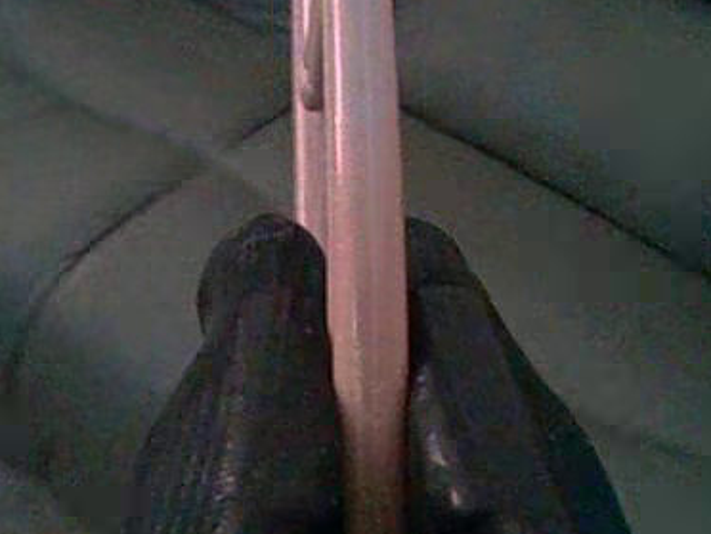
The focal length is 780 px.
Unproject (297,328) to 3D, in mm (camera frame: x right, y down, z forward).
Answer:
(-5, 5, 68)

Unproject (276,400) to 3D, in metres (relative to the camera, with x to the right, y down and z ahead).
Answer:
(-0.006, 0.010, 0.061)

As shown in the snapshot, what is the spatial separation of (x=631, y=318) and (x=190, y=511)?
2.231 ft

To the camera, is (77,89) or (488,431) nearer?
(488,431)

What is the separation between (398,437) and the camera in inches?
2.61

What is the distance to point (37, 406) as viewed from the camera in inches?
20.55

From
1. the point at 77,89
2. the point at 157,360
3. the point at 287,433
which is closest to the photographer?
the point at 287,433

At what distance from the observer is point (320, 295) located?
0.073 meters

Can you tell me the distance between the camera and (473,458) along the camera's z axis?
0.198 feet

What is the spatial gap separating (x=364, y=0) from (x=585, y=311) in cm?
63.1

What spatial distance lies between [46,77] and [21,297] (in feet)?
0.765

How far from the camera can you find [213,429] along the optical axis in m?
0.060

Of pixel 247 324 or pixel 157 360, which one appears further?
pixel 157 360

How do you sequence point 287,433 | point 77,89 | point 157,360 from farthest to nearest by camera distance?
point 77,89, point 157,360, point 287,433

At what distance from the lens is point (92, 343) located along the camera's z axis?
1.601 feet

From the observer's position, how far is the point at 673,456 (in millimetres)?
579

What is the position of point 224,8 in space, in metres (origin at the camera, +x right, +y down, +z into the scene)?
(-0.145, -0.286, 0.827)

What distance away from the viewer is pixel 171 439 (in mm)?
62

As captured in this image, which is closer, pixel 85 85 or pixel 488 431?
pixel 488 431

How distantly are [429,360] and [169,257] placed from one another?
1.579ft

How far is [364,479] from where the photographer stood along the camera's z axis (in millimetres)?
65
